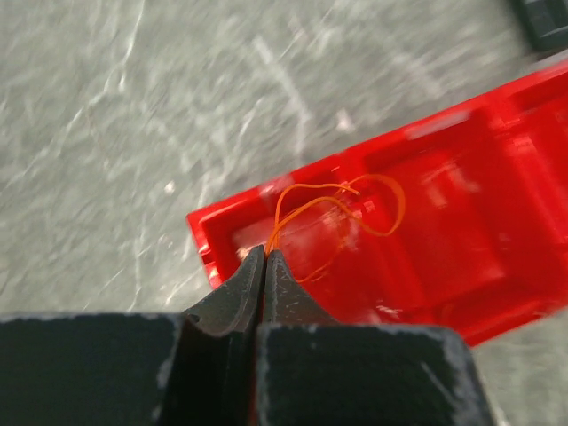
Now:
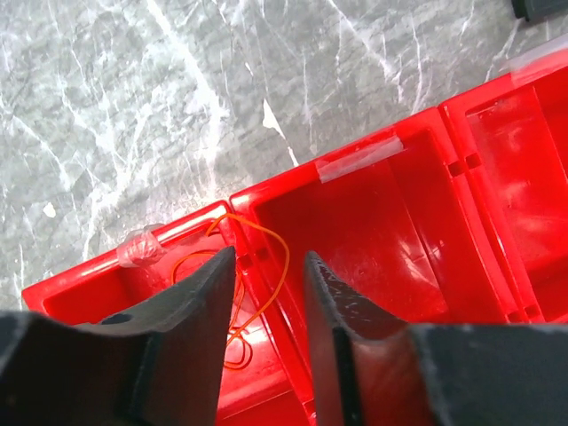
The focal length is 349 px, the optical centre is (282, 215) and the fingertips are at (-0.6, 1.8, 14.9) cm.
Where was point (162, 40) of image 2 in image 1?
[265, 67]
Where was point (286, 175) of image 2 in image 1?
[381, 136]
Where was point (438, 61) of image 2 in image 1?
[475, 81]
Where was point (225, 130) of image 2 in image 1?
[310, 130]
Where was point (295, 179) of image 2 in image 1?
[388, 139]
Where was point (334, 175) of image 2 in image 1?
[416, 136]
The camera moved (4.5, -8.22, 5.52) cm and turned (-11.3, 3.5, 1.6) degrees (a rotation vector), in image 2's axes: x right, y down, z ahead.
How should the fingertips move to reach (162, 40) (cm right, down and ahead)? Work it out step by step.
In image 1: (265, 67)
Lens distortion: small
Corrected for the turn = (265, 67) rotated by (11.3, -3.5, -1.6) degrees = (235, -23)
Shift in x = 235 - 162 = 73 px
Pixels from centre = 235 - 282 = -47 px
Depth = (focal length · move right - pixels from centre · move ahead) / shift = (349 · 4.5 - (-47) · 5.52) / 73 = (1570.5 - (-259.44)) / 73 = 1829.94 / 73 = 25.1 cm
Right of the camera = (x - centre x) · depth / focal length = (162 - 282) · 25.1 / 349 = -8.6 cm
Down from the camera = (y - centre y) · depth / focal length = (40 - 215) · 25.1 / 349 = -12.6 cm
Offset = (right, down, depth) - fingertips = (-8.6, -12.6, 25.1) - (-0.6, 1.8, 14.9) = (-8.0, -14.4, 10.2) cm
If I closed now, would that point be between the fingertips? no
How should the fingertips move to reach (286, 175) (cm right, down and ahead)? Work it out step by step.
In image 1: (381, 136)
Lens distortion: small
Corrected for the turn = (381, 136) rotated by (11.3, -3.5, -1.6) degrees = (361, 58)
Shift in y = 58 - 175 = -117 px
Pixels from centre = 58 - 215 = -157 px
Depth = (focal length · move down - pixels from centre · move ahead) / shift = (349 · (-8.22) - (-157) · 5.52) / (-117) = (-2868.78 - (-866.64)) / (-117) = -2002.14 / (-117) = 17.1 cm
Right of the camera = (x - centre x) · depth / focal length = (286 - 282) · 17.1 / 349 = 0.2 cm
Down from the camera = (y - centre y) · depth / focal length = (175 - 215) · 17.1 / 349 = -2.0 cm
Offset = (right, down, depth) - fingertips = (0.2, -2.0, 17.1) - (-0.6, 1.8, 14.9) = (0.8, -3.8, 2.2) cm
If I closed now, would that point be between the fingertips? no
